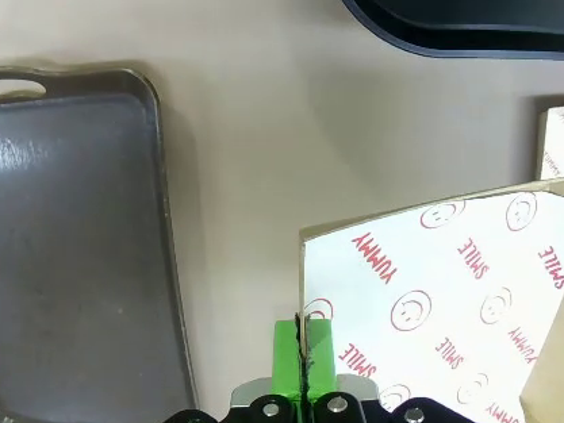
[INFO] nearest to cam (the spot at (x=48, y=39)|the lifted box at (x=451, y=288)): lifted box at (x=451, y=288)
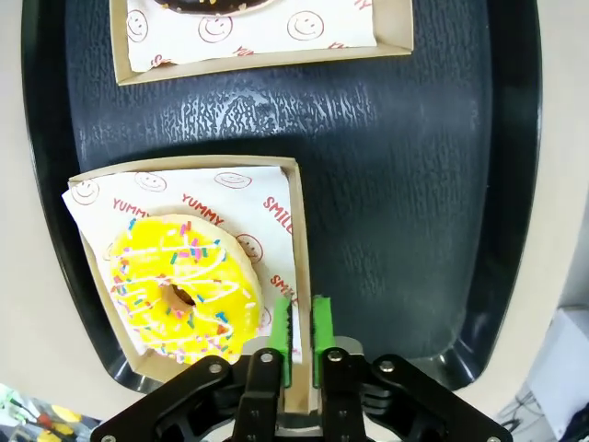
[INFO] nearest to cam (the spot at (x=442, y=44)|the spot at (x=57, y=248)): spot at (x=442, y=44)
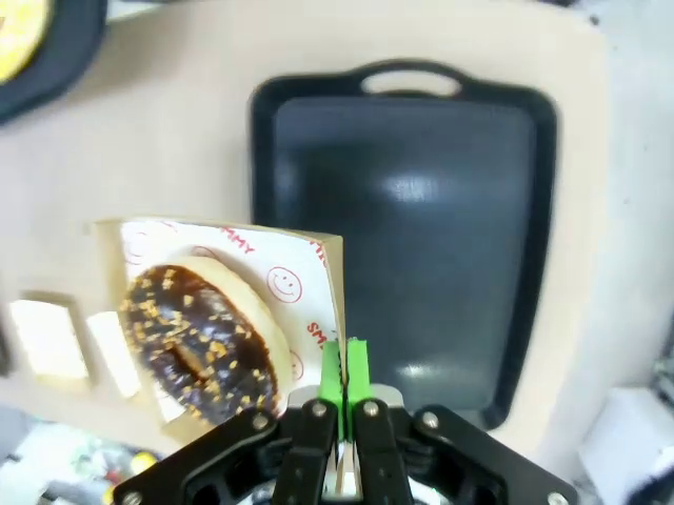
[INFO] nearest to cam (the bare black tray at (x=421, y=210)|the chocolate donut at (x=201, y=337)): chocolate donut
